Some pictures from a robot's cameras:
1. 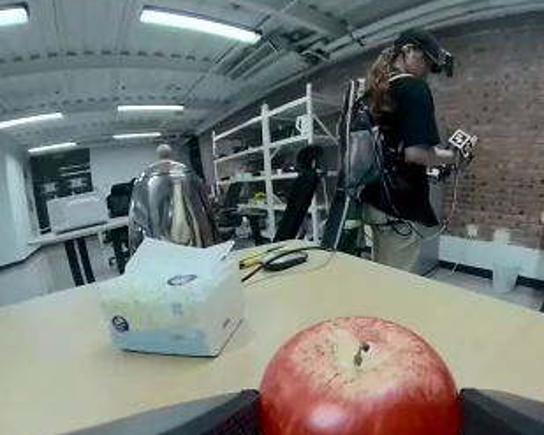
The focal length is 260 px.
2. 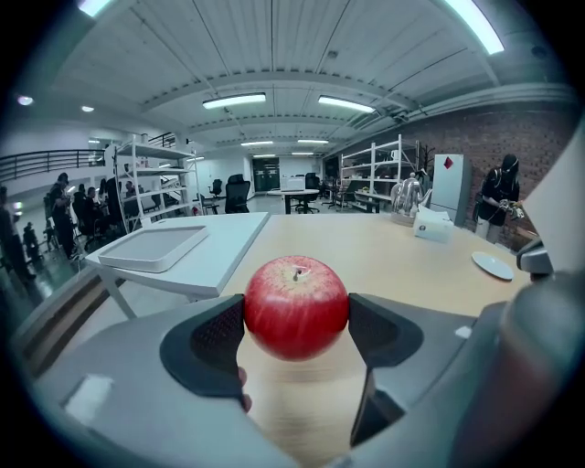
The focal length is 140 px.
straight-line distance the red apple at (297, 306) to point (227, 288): 0.21 m
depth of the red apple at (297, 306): 0.07 m
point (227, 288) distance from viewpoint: 0.22 m
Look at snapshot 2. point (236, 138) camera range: 4.35 m
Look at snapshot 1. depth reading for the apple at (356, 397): 0.06 m
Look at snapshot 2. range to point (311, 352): 0.07 m
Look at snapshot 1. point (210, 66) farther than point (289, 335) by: 3.81 m
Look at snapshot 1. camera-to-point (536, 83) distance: 1.46 m
